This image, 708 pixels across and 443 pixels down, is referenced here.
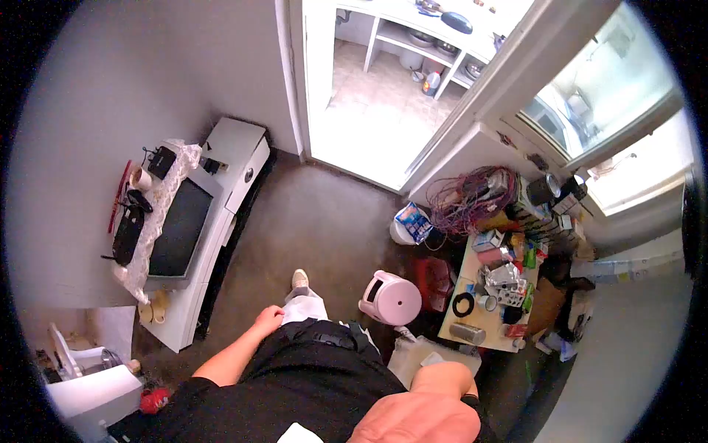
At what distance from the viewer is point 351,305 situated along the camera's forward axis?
1.374 m

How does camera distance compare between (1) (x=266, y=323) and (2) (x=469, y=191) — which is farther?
(2) (x=469, y=191)

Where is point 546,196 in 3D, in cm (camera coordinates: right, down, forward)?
(81.4, -10.7, 69.8)

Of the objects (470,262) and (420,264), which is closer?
(470,262)

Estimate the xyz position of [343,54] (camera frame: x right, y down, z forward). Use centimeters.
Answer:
(-8.5, -154.0, 168.9)

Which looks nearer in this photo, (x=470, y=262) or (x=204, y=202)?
(x=204, y=202)

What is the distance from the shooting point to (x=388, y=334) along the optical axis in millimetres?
1192

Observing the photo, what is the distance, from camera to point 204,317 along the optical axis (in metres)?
1.081

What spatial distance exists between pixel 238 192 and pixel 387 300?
3.178 feet

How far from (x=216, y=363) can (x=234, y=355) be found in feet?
0.183

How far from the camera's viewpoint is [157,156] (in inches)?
21.98

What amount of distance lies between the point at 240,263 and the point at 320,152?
0.911 meters

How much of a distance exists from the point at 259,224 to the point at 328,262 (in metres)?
0.495

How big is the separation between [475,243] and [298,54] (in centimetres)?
110.7

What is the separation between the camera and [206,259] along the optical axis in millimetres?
988

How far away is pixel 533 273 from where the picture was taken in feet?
3.004

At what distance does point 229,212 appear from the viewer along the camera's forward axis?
3.558ft

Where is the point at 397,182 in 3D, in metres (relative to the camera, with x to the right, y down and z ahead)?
(0.292, -0.259, 1.471)

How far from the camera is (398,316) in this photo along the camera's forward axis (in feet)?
3.536

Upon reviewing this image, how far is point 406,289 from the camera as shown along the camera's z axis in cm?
114.5

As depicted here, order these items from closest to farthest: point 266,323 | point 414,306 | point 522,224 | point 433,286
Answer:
point 266,323 < point 522,224 < point 414,306 < point 433,286

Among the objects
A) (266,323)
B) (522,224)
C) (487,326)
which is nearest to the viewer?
(266,323)

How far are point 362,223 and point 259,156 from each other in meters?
0.766
